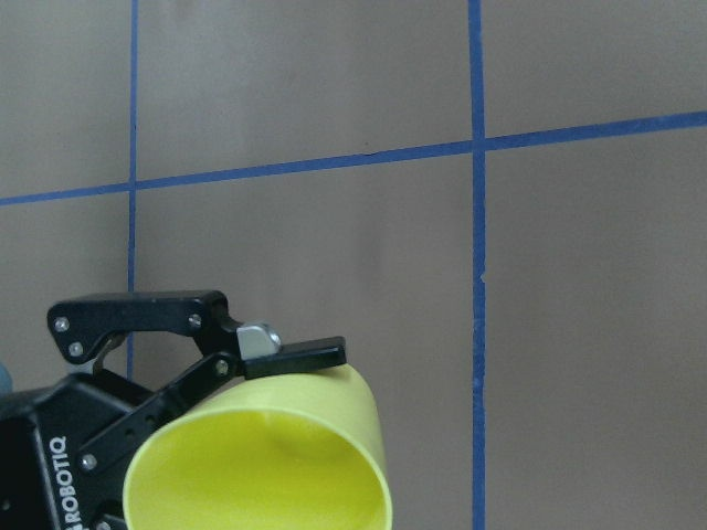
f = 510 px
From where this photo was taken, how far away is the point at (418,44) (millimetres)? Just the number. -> 427
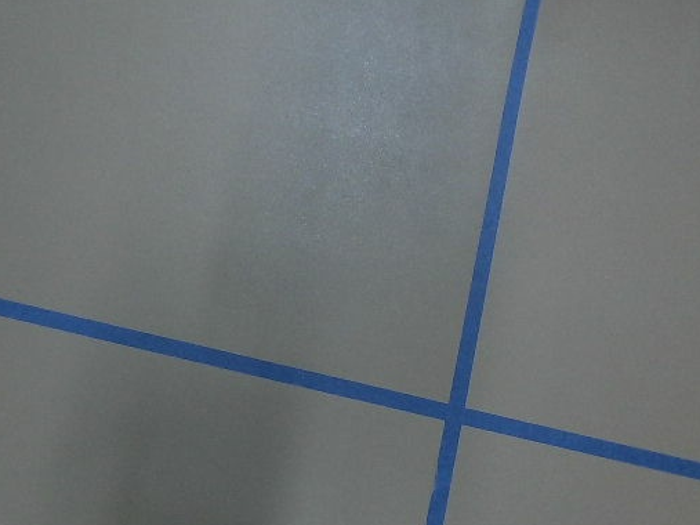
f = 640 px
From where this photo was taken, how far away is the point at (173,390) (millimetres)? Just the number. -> 369
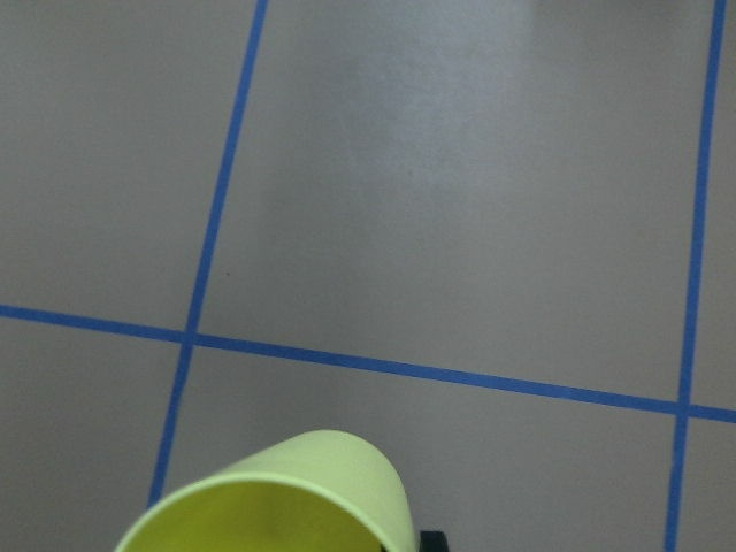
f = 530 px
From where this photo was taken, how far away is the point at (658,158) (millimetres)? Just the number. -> 452
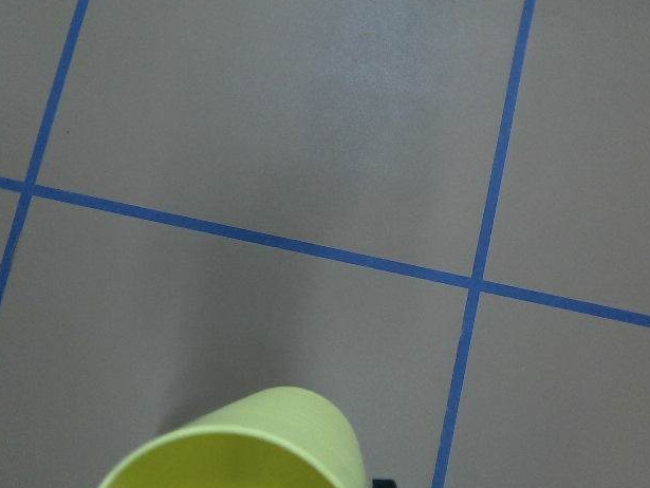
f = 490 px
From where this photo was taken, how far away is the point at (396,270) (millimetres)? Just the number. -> 429
